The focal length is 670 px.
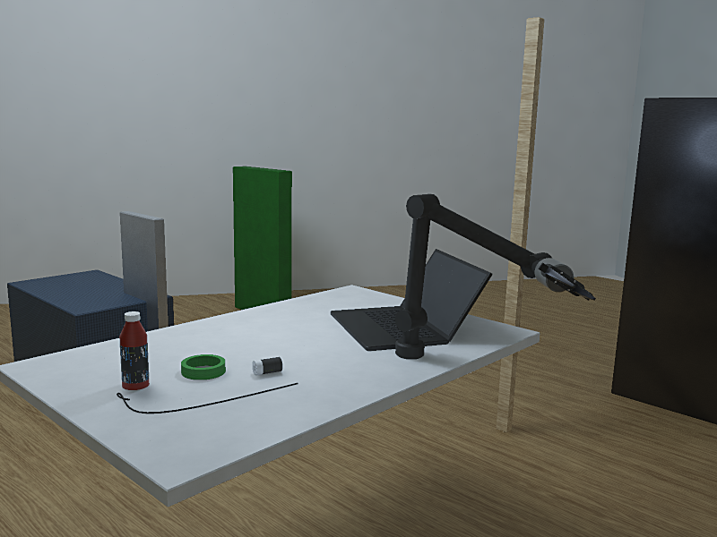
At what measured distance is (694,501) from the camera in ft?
7.250

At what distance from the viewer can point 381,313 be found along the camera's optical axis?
6.351 ft

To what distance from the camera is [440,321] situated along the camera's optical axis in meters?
1.793

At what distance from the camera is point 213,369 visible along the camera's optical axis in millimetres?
1455

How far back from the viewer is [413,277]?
156.8 cm

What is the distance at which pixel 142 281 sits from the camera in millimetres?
2806

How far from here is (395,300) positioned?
2135mm

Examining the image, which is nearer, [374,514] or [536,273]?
[536,273]

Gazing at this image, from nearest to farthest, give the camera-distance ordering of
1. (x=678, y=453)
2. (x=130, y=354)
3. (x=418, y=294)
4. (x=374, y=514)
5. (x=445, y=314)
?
(x=130, y=354) < (x=418, y=294) < (x=445, y=314) < (x=374, y=514) < (x=678, y=453)

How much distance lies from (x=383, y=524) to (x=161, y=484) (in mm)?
1164

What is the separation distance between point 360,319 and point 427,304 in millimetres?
195

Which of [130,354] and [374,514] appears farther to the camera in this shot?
[374,514]

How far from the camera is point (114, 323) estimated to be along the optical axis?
8.922 feet

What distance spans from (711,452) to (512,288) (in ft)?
3.225

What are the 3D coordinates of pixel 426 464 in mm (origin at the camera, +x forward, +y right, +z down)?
(2403, 243, 707)

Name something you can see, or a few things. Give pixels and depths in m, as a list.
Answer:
- bottle (133, 353): 1.370 m
- laptop (439, 301): 1.851 m

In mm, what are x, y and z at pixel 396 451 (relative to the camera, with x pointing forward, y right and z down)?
(2495, 142, 684)

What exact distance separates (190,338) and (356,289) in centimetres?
69.6
